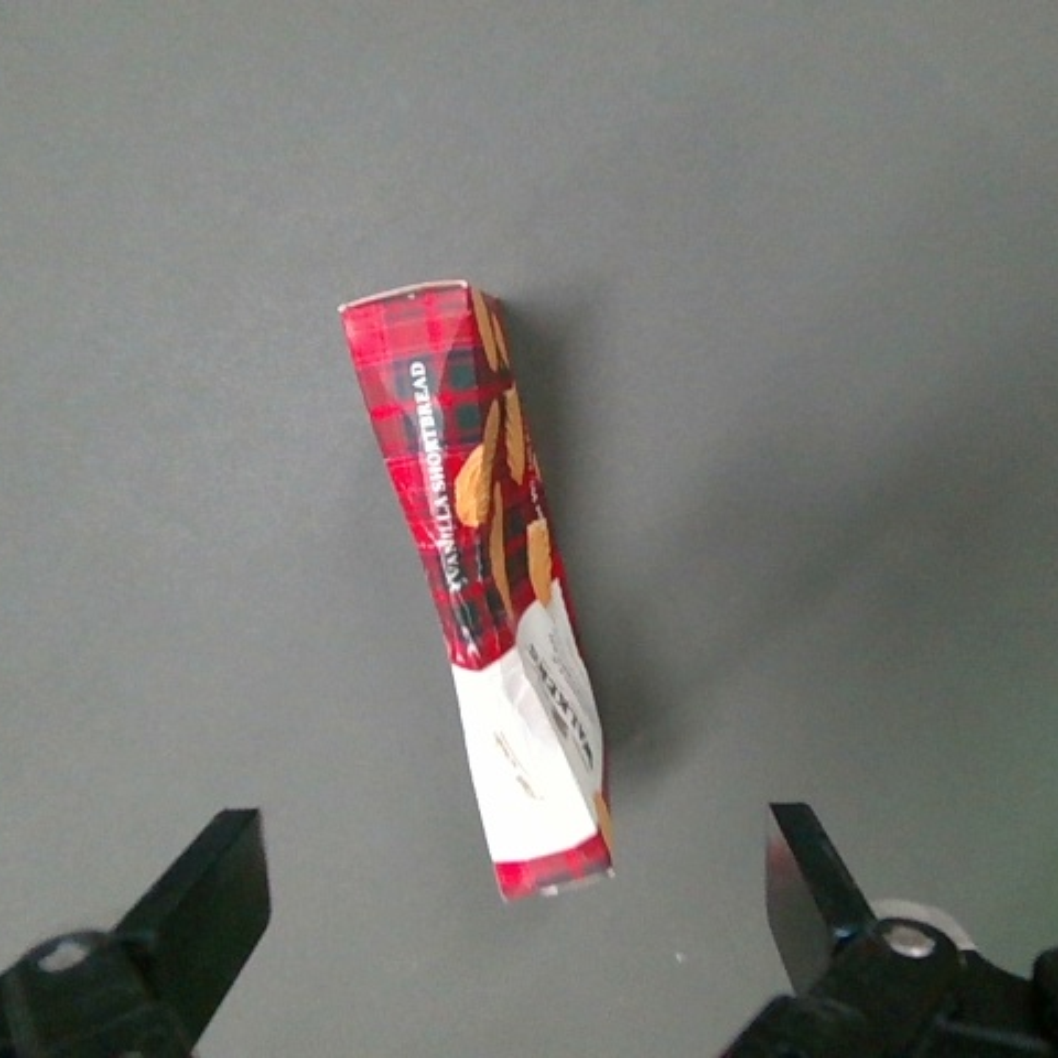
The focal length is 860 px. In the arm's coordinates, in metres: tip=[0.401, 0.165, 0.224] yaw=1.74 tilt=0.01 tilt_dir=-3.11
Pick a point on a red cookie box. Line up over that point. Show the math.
Red cookie box: at (488, 596)
Where the gripper would land: (539, 599)
Offset right in the image: about -0.015 m
Offset up in the image: about 0.016 m
Image right, in the arm's axes = (cos(yaw), sin(yaw)) = (cos(1.74), sin(1.74)) = (-0.168, 0.986)
Image up, in the arm's axes = (-sin(yaw), cos(yaw)) = (-0.986, -0.168)
Move = offset right * image right + offset up * image up = -0.015 * (-0.168, 0.986) + 0.016 * (-0.986, -0.168) = (-0.013, -0.017) m
Target = tip + move = (0.401, 0.165) + (-0.013, -0.017) = (0.388, 0.148) m
Length of the move = sqrt((-0.013)^2 + (-0.017)^2) = 0.021 m
Lined up to begin with (within 0.02 m)? 0.021 >= 0.02, so no
